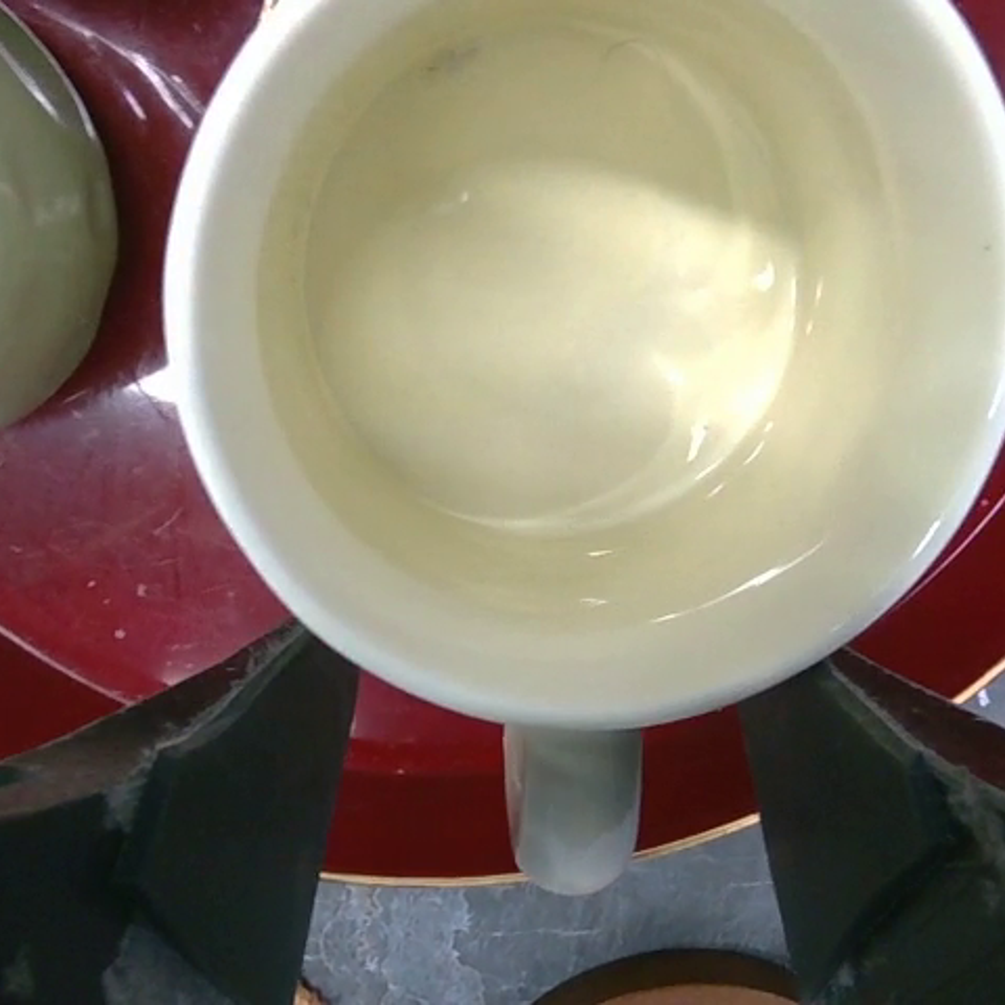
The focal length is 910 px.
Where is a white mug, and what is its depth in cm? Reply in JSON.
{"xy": [604, 256], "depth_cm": 13.6}
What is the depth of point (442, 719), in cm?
19.8
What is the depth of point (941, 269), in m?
0.10
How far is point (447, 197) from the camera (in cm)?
13.4
